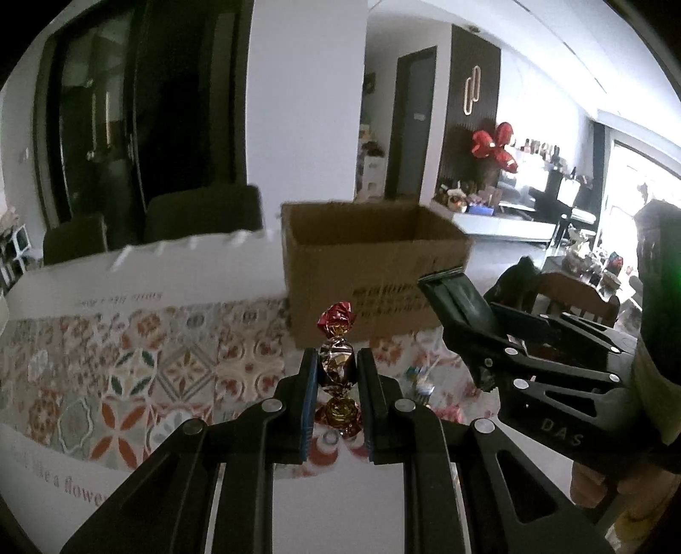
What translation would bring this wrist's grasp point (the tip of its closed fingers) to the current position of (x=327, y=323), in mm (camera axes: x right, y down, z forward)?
(-5, -17, 3)

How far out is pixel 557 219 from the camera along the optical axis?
2.471 metres

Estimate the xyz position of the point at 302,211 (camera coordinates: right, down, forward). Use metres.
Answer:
(-0.051, -0.115, 0.369)

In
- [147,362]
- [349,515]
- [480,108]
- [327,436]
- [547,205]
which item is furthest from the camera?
[547,205]

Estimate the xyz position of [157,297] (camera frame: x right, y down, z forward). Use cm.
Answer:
(-33.6, 1.4, 40.6)

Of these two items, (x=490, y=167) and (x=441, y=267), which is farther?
(x=490, y=167)

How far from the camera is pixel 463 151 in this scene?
2123 millimetres

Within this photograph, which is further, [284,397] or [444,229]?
[444,229]

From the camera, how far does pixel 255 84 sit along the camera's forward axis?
94.2 centimetres

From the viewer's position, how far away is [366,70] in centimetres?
312.1

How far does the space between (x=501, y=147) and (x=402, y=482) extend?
2948mm

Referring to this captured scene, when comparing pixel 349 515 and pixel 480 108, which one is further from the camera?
pixel 480 108

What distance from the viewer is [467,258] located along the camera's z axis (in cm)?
31.3

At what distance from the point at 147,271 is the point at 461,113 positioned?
269.4 centimetres

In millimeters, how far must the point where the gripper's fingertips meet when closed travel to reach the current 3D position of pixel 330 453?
163

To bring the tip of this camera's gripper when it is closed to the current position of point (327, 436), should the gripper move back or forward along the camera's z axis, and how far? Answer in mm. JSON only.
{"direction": "forward", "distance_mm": 114}

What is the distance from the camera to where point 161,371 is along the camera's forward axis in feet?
0.927

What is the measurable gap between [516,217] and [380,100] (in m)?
2.492

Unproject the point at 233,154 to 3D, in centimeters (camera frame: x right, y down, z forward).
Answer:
(-56.3, -73.1, 120.3)

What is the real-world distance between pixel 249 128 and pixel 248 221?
0.762 m

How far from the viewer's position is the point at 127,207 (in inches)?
46.43

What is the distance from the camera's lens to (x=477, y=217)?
2.148 meters

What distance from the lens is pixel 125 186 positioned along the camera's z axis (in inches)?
43.32

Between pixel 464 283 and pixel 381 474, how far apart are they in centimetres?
19.6

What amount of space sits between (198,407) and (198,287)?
0.254 meters

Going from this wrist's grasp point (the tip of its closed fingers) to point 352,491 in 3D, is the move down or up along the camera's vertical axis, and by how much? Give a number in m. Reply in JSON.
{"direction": "down", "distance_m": 0.157}

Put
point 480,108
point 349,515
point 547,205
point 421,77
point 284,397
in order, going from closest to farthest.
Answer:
point 284,397 < point 349,515 < point 480,108 < point 421,77 < point 547,205
